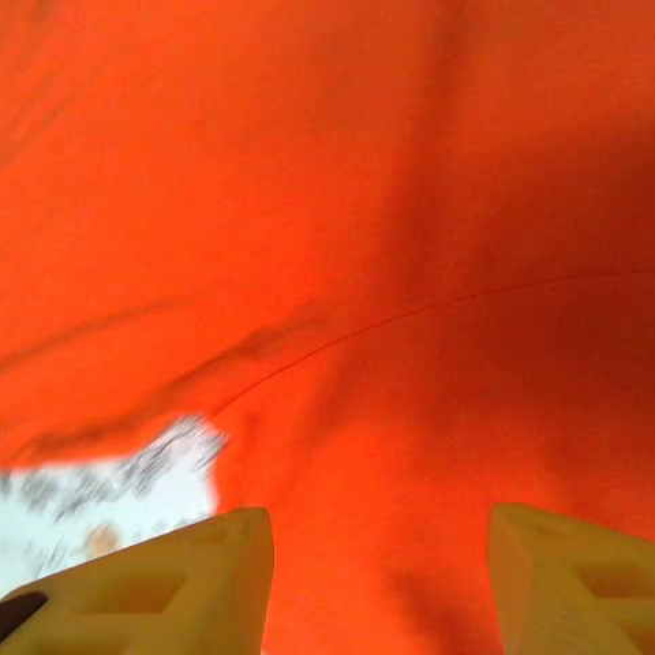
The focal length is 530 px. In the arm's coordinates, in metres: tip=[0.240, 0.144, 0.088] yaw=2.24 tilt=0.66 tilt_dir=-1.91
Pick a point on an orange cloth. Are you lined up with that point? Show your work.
Orange cloth: at (468, 255)
Going straight down, the gripper lands at: (471, 467)
Error right in the picture ≈ 0.002 m
Error up in the picture ≈ 0.065 m
Picture right, in the arm's axes = (cos(yaw), sin(yaw)) = (cos(2.24), sin(2.24)) = (-0.620, 0.784)
Picture up, in the arm's axes = (-sin(yaw), cos(yaw)) = (-0.784, -0.620)
Move = error right · picture right + error up · picture up = 0.002 · (-0.620, 0.784) + 0.065 · (-0.784, -0.620) = (-0.052, -0.039) m
Goal = tip + move = (0.240, 0.144) + (-0.052, -0.039) = (0.188, 0.105) m
Distance to move = √((-0.052)² + (-0.039)²) = 0.065 m
Lined up (within 0.02 m)? 0.065 ≥ 0.02, so no
